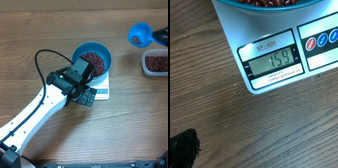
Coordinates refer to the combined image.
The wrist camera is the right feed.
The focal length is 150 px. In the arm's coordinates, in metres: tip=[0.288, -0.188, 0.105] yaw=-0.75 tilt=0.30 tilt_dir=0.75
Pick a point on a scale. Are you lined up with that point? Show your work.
Scale: at (328, 46)
Where the gripper would land: (270, 95)
Gap right in the picture ~ 0.067 m
Gap up in the picture ~ 0.065 m
Picture right, in the arm's axes = (cos(yaw), sin(yaw)) = (cos(-0.75), sin(-0.75)) = (0.732, -0.682)
Picture up, in the arm's axes = (-sin(yaw), cos(yaw)) = (0.682, 0.732)
Move = gap right * picture right + gap up * picture up = 0.067 * (0.732, -0.682) + 0.065 * (0.682, 0.732) = (0.093, 0.002) m
Goal = tip + move = (0.288, -0.188) + (0.093, 0.002) = (0.381, -0.186) m
Length of the move = sqrt(0.093**2 + 0.002**2) = 0.093 m
Lined up (within 0.02 m)? 0.093 >= 0.02, so no
